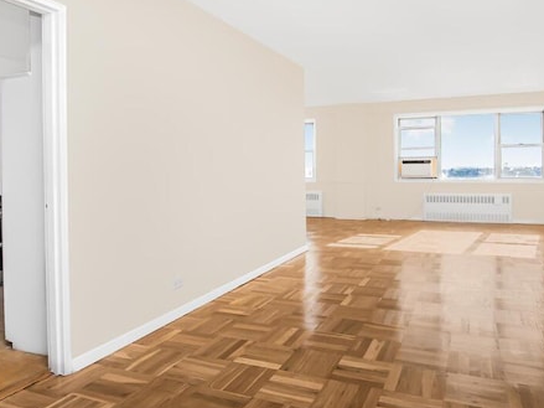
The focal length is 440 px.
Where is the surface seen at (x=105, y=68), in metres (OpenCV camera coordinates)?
(-1.02, -0.84, 2.71)

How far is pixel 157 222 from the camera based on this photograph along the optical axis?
3196mm

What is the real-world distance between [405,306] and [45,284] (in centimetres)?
255

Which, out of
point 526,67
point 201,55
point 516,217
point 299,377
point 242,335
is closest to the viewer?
point 299,377

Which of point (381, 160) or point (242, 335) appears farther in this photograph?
point (381, 160)

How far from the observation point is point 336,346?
2759mm

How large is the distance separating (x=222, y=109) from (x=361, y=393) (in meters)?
2.65

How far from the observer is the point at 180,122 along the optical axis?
11.1 feet

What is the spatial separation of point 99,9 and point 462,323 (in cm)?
319

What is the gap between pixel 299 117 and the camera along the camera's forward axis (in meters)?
5.63

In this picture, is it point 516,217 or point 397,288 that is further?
point 516,217

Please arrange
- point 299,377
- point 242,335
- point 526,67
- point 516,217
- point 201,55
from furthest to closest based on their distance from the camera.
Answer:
1. point 516,217
2. point 526,67
3. point 201,55
4. point 242,335
5. point 299,377

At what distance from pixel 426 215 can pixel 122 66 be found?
7335 mm

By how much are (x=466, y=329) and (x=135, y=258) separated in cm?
230

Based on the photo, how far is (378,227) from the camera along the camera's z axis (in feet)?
26.5

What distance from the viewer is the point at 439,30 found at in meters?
4.26

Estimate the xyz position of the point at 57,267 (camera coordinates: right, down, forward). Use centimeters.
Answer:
(-117, 34, 251)

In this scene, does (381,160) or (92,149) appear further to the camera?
(381,160)

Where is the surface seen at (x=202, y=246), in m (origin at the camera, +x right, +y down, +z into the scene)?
(-0.57, 0.34, 3.71)

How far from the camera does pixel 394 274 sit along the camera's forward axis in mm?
4518

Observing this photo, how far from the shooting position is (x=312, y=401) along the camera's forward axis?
215 cm

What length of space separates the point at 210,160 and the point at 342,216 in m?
6.18

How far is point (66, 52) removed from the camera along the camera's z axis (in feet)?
8.01
